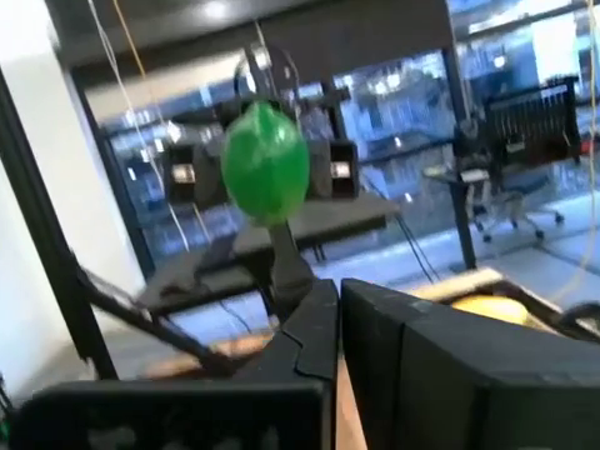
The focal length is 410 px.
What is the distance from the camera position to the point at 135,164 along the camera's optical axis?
3563 millimetres

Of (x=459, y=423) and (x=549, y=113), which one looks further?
(x=549, y=113)

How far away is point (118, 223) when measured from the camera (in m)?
3.570

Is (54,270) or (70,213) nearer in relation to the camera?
(54,270)

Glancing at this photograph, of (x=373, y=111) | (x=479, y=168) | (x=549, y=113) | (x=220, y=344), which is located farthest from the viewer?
(x=373, y=111)

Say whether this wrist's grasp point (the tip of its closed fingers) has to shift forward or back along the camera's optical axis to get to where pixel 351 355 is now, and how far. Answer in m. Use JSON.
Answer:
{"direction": "back", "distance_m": 0.022}

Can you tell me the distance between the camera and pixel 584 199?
11.717ft

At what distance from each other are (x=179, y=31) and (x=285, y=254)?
10.567ft

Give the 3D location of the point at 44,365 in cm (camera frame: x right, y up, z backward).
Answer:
(-194.9, -107.2, -304.3)

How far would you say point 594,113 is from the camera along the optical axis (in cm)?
360.5

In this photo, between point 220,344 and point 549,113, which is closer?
point 220,344

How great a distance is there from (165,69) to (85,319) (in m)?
3.201

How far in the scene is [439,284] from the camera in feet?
2.708

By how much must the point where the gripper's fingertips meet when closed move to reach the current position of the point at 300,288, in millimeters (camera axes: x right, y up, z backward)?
(-10, -86, -562)

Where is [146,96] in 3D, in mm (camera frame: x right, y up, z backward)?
(-1310, 1095, -3428)

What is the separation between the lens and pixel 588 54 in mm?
3593

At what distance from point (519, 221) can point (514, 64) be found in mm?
1421

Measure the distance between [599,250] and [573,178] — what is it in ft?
3.387

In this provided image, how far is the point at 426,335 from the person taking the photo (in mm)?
56

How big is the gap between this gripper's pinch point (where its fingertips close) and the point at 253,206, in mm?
198

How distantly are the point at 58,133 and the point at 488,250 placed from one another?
138.00 inches

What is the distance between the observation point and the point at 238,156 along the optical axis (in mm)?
296

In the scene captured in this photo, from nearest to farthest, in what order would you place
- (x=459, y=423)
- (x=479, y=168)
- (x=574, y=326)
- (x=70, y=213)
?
(x=459, y=423) → (x=574, y=326) → (x=479, y=168) → (x=70, y=213)

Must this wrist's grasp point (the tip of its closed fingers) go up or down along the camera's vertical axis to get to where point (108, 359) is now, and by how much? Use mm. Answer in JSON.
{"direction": "down", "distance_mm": 210}

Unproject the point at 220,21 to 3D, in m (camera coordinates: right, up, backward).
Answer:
(-0.656, 1.675, -3.302)

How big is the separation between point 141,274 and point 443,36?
3416 millimetres

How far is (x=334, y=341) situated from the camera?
0.070 m
